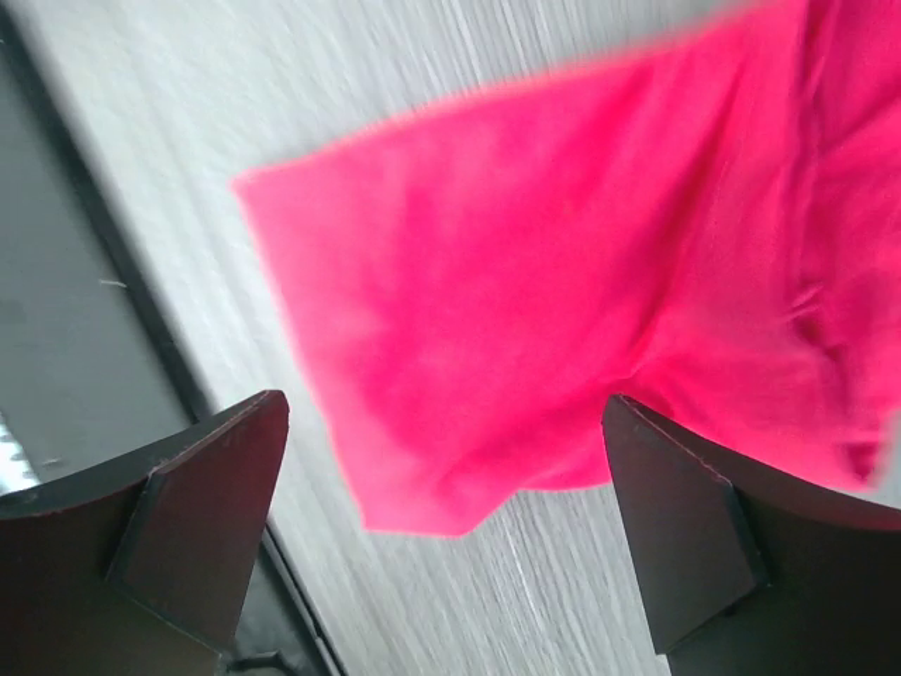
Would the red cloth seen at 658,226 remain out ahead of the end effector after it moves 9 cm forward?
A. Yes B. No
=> B
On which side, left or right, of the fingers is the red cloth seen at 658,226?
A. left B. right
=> B
